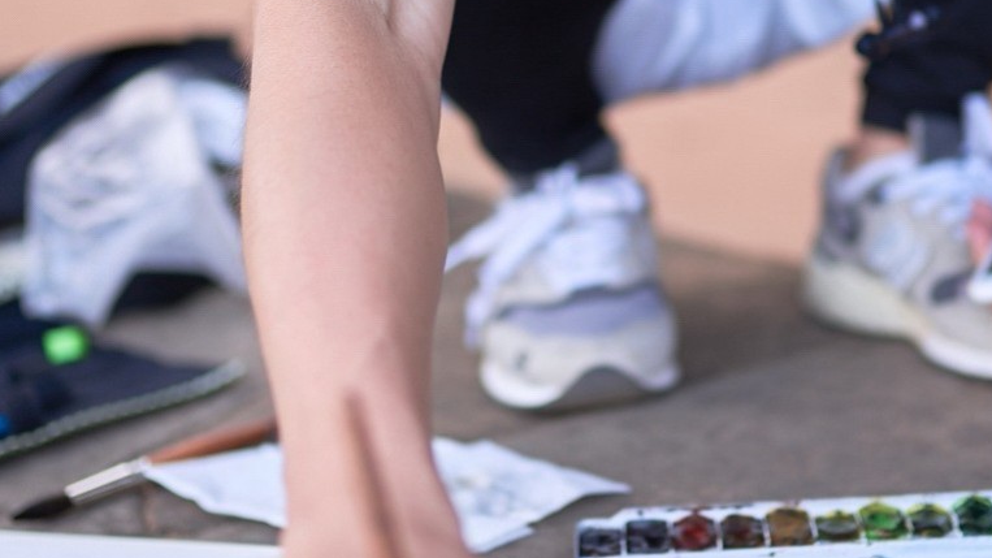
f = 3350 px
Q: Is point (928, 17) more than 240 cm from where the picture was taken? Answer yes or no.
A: no
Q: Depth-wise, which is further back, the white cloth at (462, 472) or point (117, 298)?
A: point (117, 298)
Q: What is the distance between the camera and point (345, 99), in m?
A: 0.998
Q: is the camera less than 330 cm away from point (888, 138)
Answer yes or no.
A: yes
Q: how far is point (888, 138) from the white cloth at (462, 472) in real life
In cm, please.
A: 26.5
